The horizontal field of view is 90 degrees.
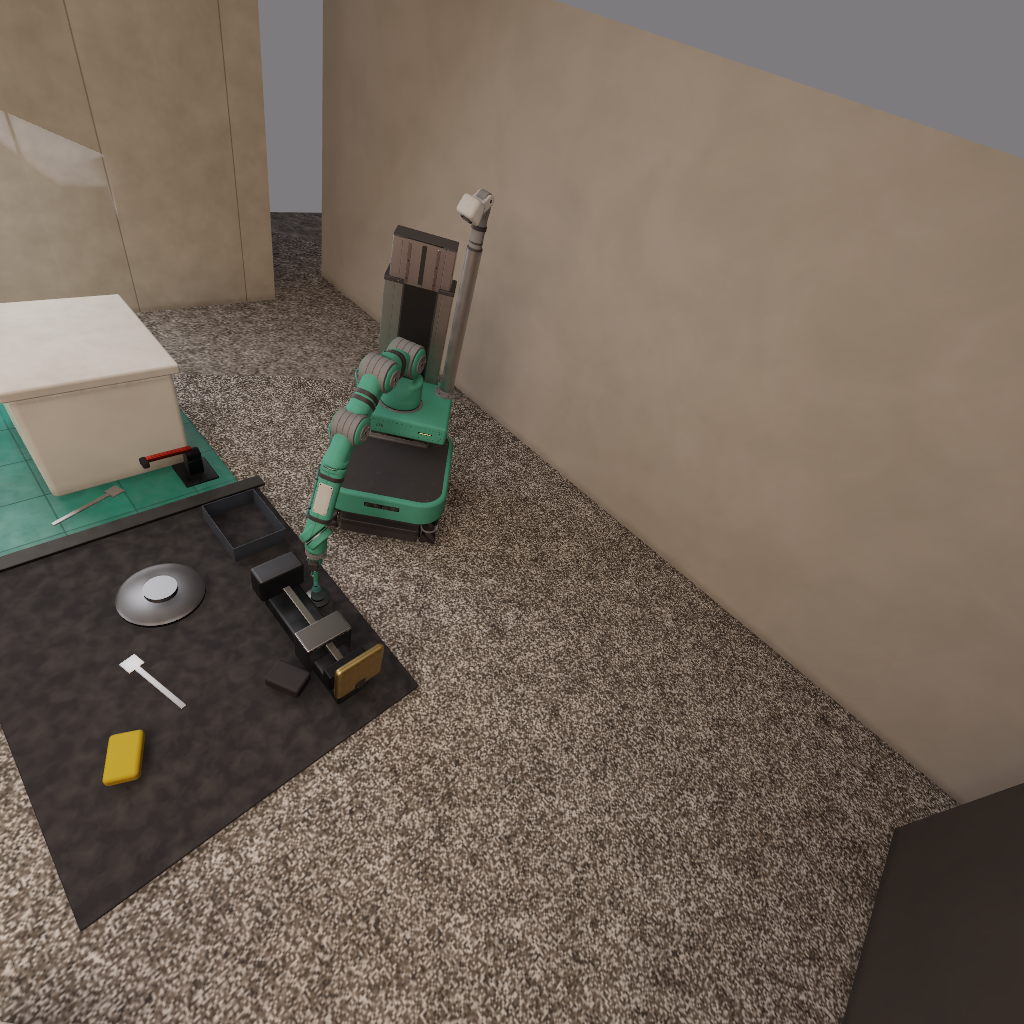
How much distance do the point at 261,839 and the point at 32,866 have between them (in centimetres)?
50.0

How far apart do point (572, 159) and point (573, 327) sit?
2.217 ft

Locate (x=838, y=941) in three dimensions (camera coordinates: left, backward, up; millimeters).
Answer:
(-1006, -1562, -1323)

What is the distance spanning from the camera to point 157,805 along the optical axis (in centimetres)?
135.1

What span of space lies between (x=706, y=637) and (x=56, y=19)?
3.722m

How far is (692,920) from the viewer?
1.499m

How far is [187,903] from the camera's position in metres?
1.244

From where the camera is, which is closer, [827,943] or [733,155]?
[827,943]

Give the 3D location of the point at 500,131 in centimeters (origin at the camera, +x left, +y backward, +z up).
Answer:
(5.3, -233.8, 175.5)

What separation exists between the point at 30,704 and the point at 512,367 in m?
2.368

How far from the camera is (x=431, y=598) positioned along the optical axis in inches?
80.74

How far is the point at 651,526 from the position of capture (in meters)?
2.566

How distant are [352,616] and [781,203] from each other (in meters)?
2.082

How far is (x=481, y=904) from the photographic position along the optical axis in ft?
4.575

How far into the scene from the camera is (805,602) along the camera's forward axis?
2.159 meters

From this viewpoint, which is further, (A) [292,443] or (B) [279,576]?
(A) [292,443]

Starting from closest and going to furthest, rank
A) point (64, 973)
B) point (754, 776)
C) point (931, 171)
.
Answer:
point (64, 973), point (931, 171), point (754, 776)

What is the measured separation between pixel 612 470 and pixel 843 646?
1.262 m

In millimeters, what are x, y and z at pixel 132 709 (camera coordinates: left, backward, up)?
(1116, -1491, -581)

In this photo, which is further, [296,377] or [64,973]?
[296,377]

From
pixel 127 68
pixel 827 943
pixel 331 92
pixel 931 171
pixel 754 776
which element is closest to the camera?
pixel 931 171

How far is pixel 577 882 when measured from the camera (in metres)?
1.490

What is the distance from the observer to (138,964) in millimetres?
1153
